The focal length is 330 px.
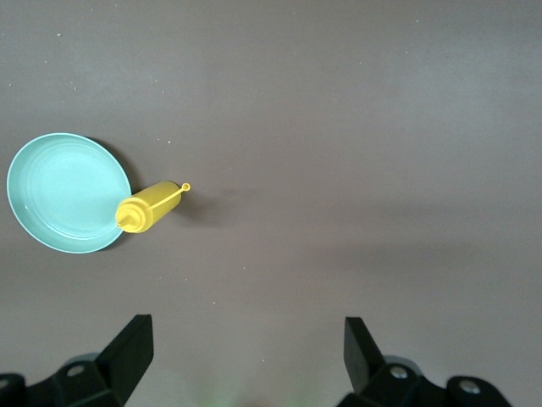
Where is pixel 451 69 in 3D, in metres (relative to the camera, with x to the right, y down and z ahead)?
(0.281, -0.214, 0.512)

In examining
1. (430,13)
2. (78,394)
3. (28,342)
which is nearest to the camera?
(78,394)

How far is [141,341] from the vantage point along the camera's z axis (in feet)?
0.453

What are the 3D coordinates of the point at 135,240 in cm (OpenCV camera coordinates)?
(-24.2, 6.2, 57.1)

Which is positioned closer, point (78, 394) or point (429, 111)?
point (78, 394)

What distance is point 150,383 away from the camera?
0.638 m

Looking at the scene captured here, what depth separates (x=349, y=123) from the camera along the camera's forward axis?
52.8cm

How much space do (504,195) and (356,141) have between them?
0.911 feet

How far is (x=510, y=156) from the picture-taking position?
1.785 feet

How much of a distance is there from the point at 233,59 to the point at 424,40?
29.8 centimetres

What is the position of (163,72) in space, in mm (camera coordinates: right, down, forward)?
(-172, -207, 509)

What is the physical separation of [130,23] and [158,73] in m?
0.081

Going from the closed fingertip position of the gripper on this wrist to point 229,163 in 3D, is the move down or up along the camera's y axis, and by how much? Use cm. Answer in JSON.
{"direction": "up", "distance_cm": 12.9}

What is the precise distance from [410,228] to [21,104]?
673 millimetres

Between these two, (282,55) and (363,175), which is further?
(363,175)

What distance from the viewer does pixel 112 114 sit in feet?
1.711

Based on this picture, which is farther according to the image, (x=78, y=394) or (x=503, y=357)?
(x=503, y=357)

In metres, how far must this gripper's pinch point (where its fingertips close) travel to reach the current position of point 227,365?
0.536

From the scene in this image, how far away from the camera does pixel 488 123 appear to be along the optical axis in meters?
0.532

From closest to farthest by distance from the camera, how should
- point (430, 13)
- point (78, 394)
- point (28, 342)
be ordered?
point (78, 394), point (430, 13), point (28, 342)

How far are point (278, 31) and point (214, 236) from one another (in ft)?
1.134

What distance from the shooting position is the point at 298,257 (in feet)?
1.901

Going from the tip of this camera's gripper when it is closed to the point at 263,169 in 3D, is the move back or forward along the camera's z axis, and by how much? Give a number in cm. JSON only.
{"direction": "forward", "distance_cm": 37.9}

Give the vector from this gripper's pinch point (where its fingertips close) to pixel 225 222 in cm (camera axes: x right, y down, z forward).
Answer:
(-7.1, -3.0, 40.0)

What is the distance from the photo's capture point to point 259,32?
49.8 cm

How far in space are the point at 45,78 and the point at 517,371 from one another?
99.6 centimetres

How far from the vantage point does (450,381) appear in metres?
0.098
